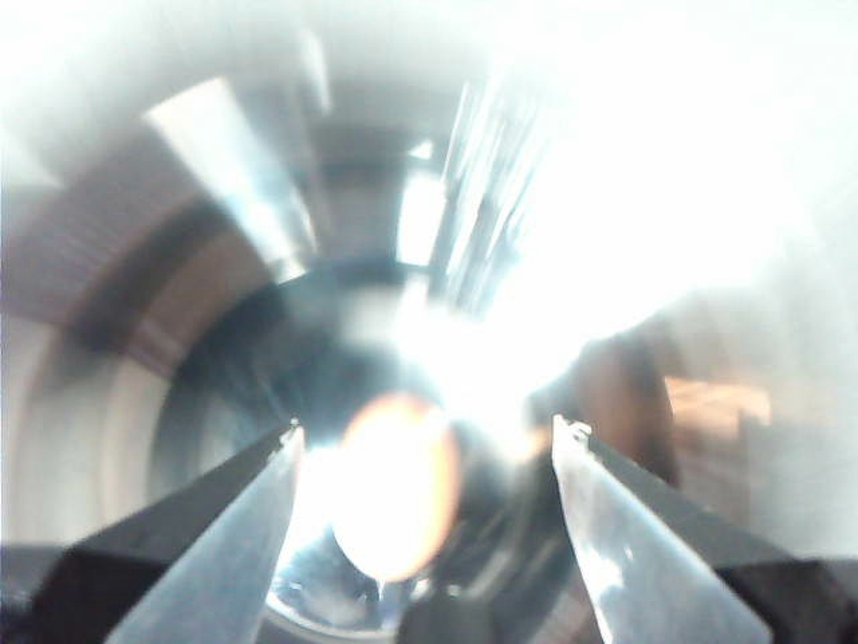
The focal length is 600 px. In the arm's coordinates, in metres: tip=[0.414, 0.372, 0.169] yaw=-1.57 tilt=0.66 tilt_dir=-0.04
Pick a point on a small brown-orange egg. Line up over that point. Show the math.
Small brown-orange egg: at (397, 479)
Spot straight below the gripper: (424, 464)
Gap right in the picture: about -0.011 m
Gap up in the picture: about -0.006 m
Picture right, in the arm's axes = (cos(yaw), sin(yaw)) = (cos(-1.57), sin(-1.57)) = (0.001, -1.000)
Picture up, in the arm's axes = (-sin(yaw), cos(yaw)) = (1.000, 0.001)
Move = gap right * picture right + gap up * picture up = -0.011 * (0.001, -1.000) + (-0.006) * (1.000, 0.001) = (-0.006, 0.011) m
New position = tip + move = (0.414, 0.372) + (-0.006, 0.011) = (0.408, 0.383) m
Length of the move = sqrt((-0.006)^2 + 0.011^2) = 0.013 m
Lined up before the move (within 0.02 m)? 0.013 < 0.02, so yes
